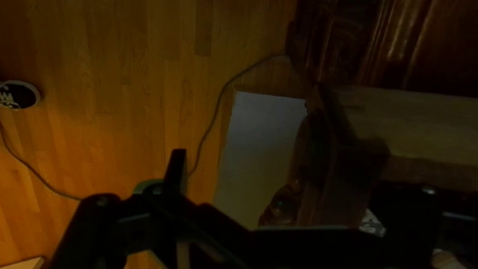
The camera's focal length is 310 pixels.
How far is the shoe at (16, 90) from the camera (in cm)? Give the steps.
Actual size ≈ 11.6 cm
Edge pixels: (15, 80), (18, 108)
Apparent size = √((18 − 15)² + (108 − 80)²) = 28 px
Depth = focal length × actual size ÷ apparent size = 310 × 11.6 ÷ 28 = 128.4 cm
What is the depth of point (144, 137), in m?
1.28
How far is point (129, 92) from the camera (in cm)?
118.5
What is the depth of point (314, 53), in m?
0.51
